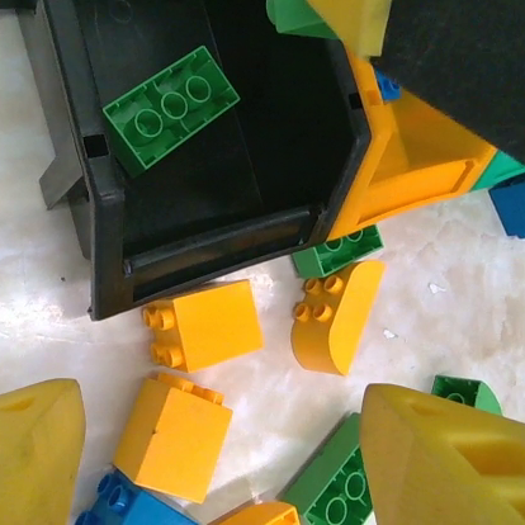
(1) Which side of centre, left or right, is the only one the yellow brick at pixel (174, 433) is absent from?
A: left B: right
Solution: B
(2) Would shoving the green brick at pixel (171, 107) rightward bring it closer to the middle of the picture?
A: no B: yes
Solution: B
(3) To move the green brick at pixel (171, 107) toward the middle of the image, do I slide it right or left?
A: right B: left
Solution: A
